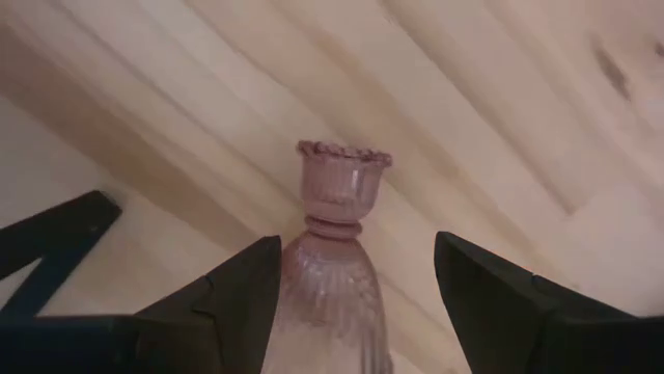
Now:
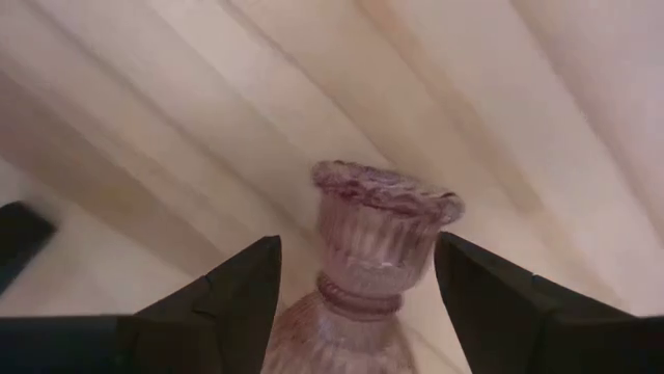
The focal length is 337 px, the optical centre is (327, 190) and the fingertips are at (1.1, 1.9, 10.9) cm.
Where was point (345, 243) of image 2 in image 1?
[319, 189]
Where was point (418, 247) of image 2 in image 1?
[369, 185]
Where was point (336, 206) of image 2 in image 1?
[312, 166]
